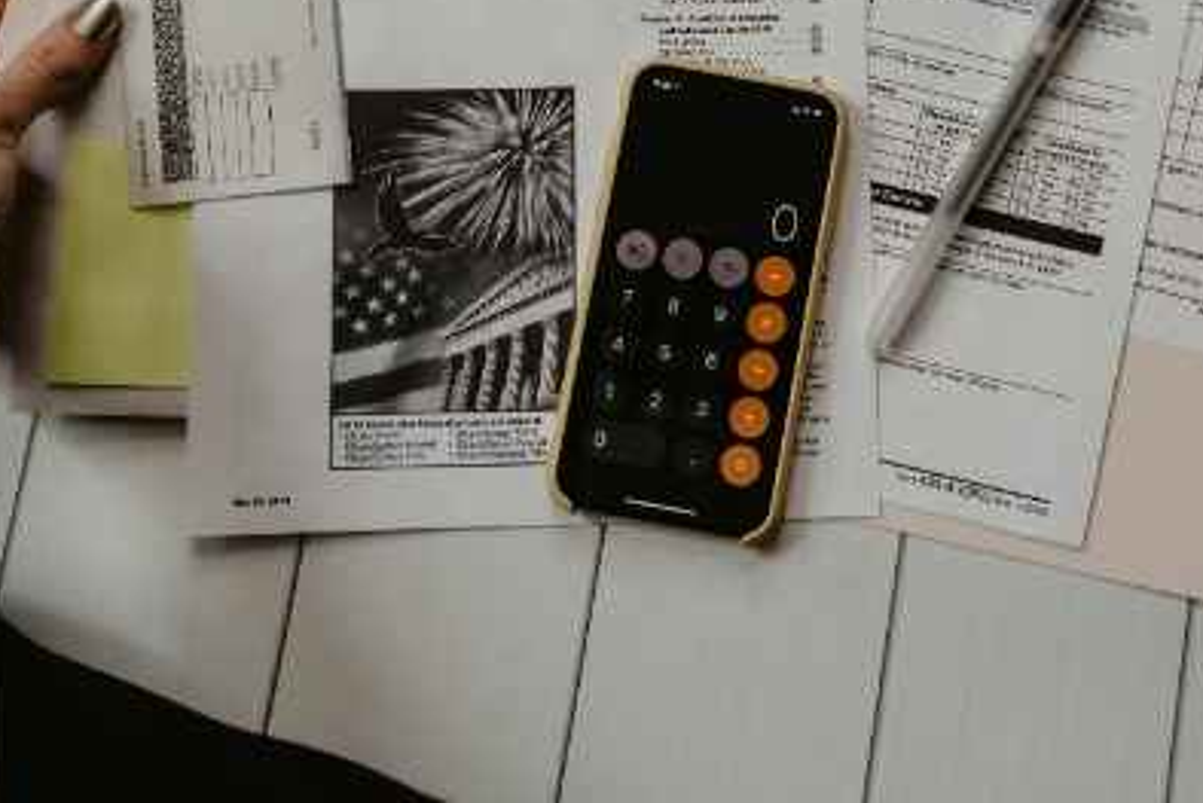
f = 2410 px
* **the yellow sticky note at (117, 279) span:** 77 mm
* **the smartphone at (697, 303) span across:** 72 mm
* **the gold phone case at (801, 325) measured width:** 74 mm
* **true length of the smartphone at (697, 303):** 145 mm
